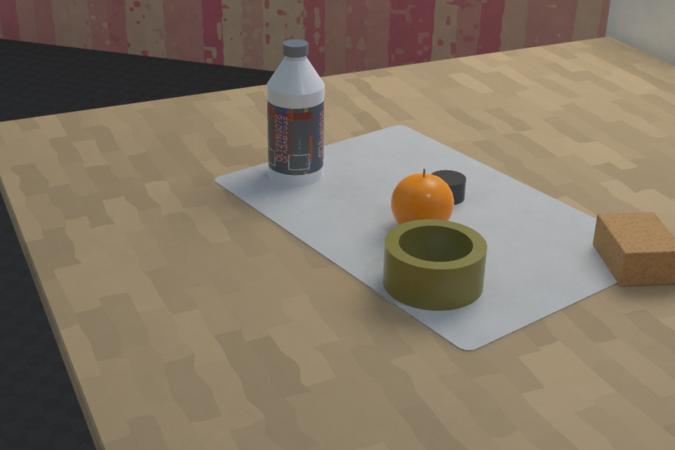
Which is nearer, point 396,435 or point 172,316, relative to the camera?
point 396,435

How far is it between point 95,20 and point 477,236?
12.370 feet

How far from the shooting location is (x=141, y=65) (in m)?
4.387

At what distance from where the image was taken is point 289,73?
1.199 meters

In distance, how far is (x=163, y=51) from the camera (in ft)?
14.657

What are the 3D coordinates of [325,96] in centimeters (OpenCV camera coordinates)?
(-1.9, -19.4, 153.0)

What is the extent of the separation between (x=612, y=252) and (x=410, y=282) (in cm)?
23.1

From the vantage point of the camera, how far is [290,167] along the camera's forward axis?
4.073 feet

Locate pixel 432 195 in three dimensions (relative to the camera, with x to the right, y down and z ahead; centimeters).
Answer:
(10.5, -3.2, 111.2)

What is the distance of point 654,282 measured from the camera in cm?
105.9

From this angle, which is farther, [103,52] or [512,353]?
[103,52]

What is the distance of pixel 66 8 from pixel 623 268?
390.8 centimetres

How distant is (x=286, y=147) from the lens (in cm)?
123.0

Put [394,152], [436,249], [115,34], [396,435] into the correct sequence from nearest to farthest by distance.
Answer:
[396,435] < [436,249] < [394,152] < [115,34]

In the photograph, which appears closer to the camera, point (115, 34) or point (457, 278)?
point (457, 278)

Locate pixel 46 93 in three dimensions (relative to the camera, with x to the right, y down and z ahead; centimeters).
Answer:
(-117.0, -53.1, 407.9)

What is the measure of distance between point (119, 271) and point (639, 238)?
0.549 metres

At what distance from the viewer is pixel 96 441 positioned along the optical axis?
0.850 m

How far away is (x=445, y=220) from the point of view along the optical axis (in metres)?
1.077

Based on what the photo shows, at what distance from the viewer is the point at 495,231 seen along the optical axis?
3.799 ft

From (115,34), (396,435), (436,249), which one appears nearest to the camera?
(396,435)

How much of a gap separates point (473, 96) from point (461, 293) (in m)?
0.602

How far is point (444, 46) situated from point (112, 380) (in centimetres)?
335.7
